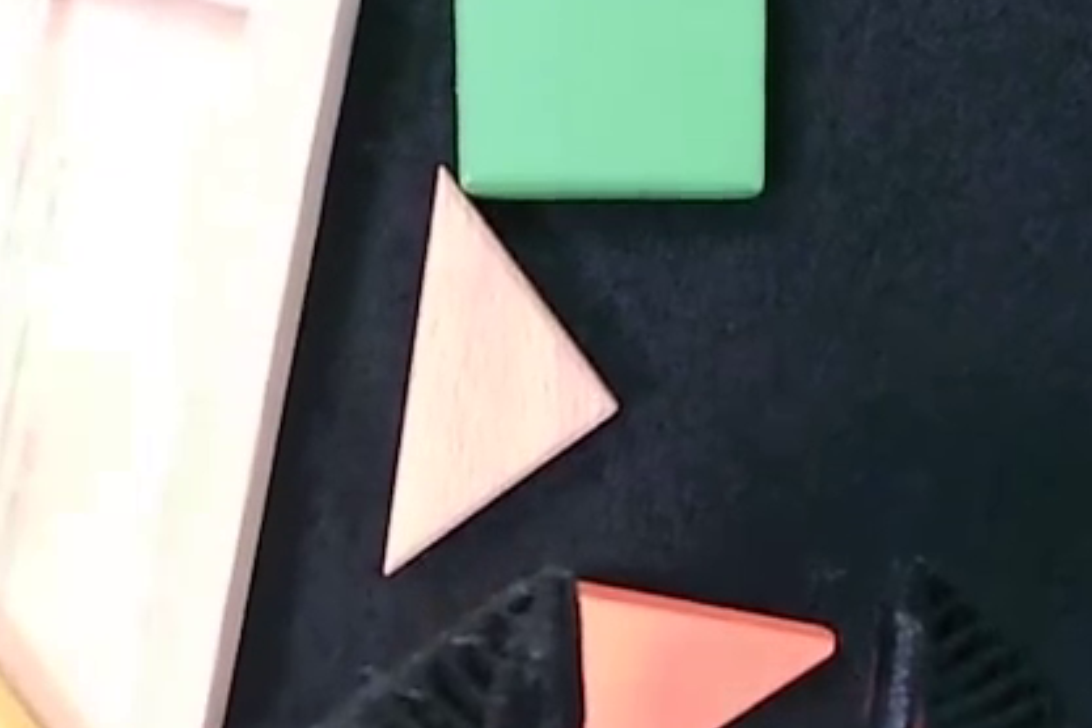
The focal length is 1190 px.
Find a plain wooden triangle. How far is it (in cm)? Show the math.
Location: (485, 381)
Opposite edges: (409, 369), (613, 398)
Apparent size = √((613 - 409)² + (398 - 369)²) = 206 px
Actual size ≈ 2.5 cm
Depth = focal length × actual size / apparent size = 1190 × 2.5 / 206 = 14.4 cm
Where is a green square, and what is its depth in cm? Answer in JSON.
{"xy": [611, 35], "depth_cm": 13.8}
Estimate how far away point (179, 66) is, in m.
0.141
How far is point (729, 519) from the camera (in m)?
0.154
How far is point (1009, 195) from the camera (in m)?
0.151
